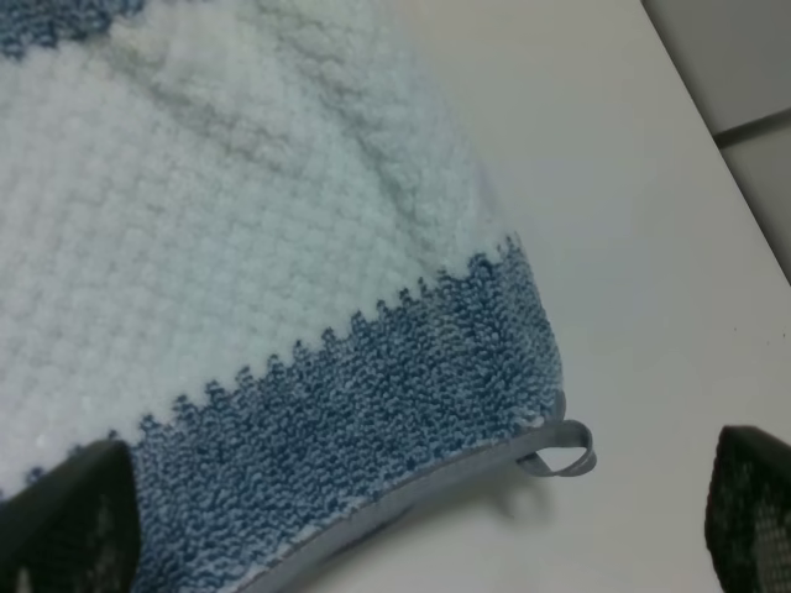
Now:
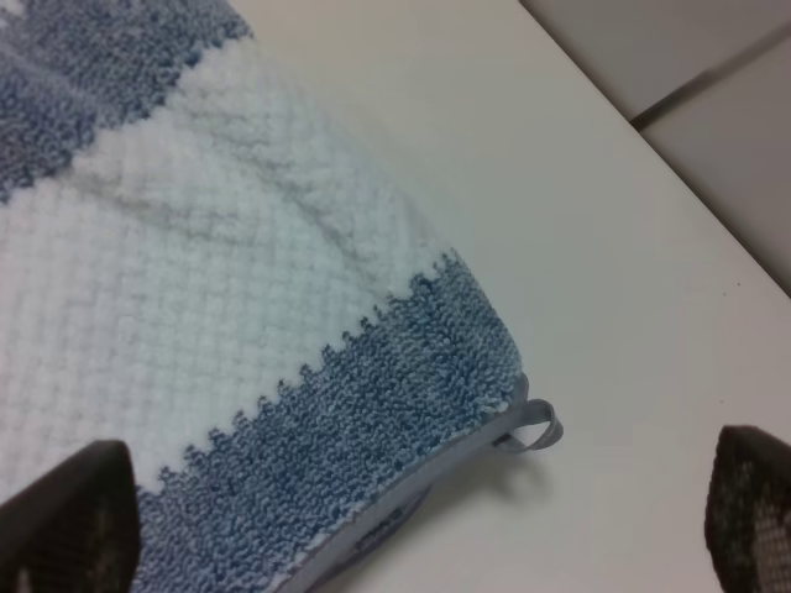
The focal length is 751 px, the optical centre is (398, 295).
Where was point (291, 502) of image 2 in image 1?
[285, 483]
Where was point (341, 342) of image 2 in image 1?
[374, 312]
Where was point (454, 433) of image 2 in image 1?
[479, 440]
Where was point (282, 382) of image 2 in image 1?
[300, 343]
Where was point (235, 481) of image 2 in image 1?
[226, 447]
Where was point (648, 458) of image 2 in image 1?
[656, 501]
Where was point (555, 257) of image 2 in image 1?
[608, 265]
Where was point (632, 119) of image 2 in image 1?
[717, 134]
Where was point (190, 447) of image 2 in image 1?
[182, 398]
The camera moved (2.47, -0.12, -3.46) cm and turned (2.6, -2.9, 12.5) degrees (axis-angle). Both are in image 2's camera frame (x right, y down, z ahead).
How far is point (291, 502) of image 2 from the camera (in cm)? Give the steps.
Match in image 1: (285, 483)
Lens distortion: small
Without the rotation = (285, 483) rotated by (-2.6, 2.9, -12.5) degrees = (369, 535)
Parallax in x = 369 - 291 = 78 px
Pixels from centre = 369 - 398 = -29 px
Depth = (focal length × move right - pixels from centre × move ahead) / parallax = (751 × 2.47 - (-29) × (-3.46)) / 78 = (1854.97 - 100.34) / 78 = 1754.63 / 78 = 22.5 cm
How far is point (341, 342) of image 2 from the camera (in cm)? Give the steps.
Match in image 1: (374, 312)
Lens distortion: small
Without the rotation = (374, 312) rotated by (-2.6, 2.9, -12.5) degrees = (420, 347)
Parallax in x = 420 - 341 = 79 px
Pixels from centre = 420 - 398 = 22 px
Depth = (focal length × move right - pixels from centre × move ahead) / parallax = (751 × 2.47 - 22 × (-3.46)) / 79 = (1854.97 - (-76.12)) / 79 = 1931.09 / 79 = 24.4 cm
